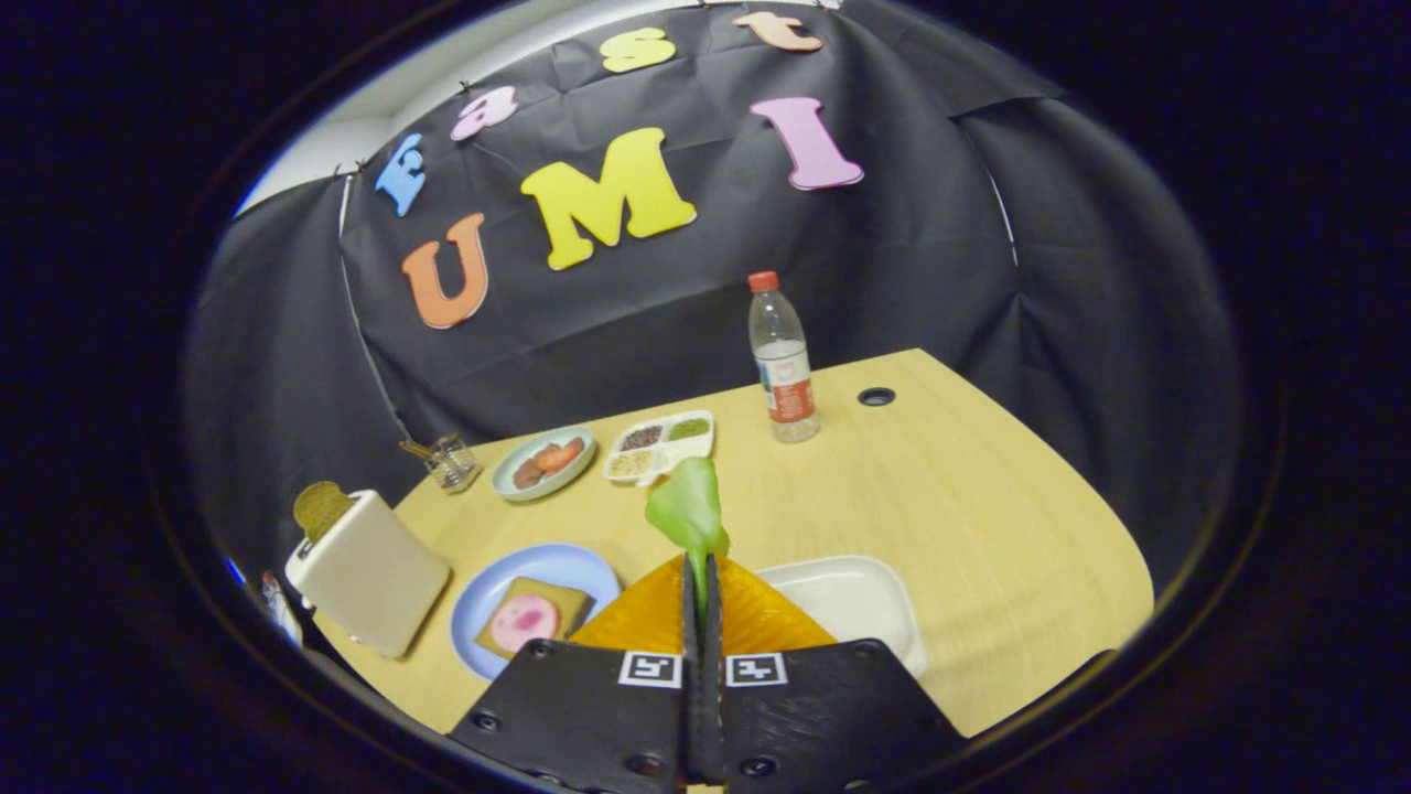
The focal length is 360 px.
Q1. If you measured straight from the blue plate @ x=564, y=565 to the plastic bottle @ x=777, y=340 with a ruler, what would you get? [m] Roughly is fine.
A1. 0.36

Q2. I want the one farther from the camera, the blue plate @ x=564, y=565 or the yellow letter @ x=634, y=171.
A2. yellow letter

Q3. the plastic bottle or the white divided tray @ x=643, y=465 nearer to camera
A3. plastic bottle

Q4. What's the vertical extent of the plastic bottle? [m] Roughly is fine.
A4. 0.23

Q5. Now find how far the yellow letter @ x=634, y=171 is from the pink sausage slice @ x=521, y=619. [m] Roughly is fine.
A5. 0.87

